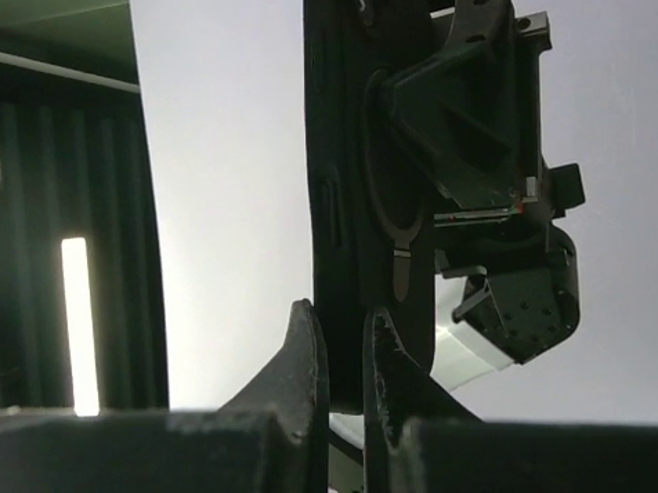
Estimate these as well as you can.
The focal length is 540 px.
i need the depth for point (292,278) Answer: 92 cm
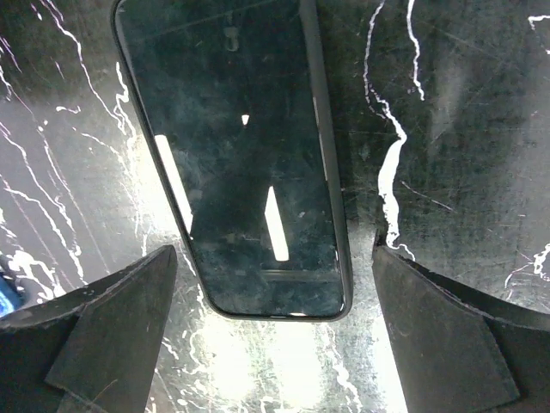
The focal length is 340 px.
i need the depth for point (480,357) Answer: 7 cm
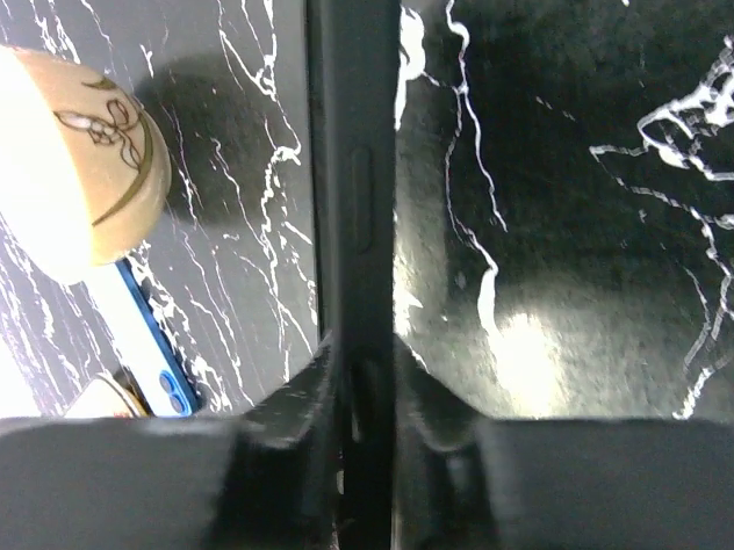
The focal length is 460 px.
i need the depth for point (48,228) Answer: 23 cm
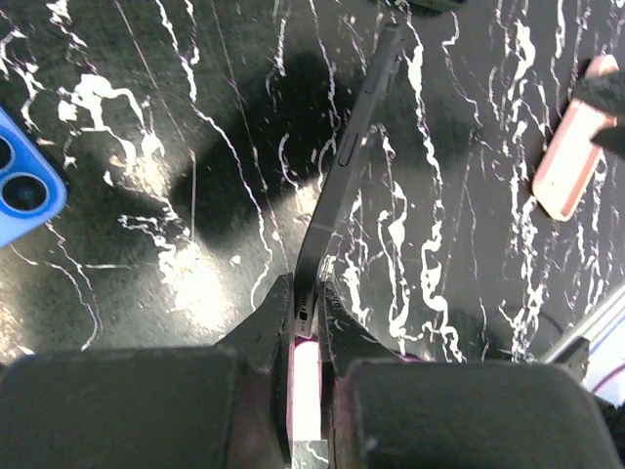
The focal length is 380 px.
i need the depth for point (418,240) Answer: 29 cm
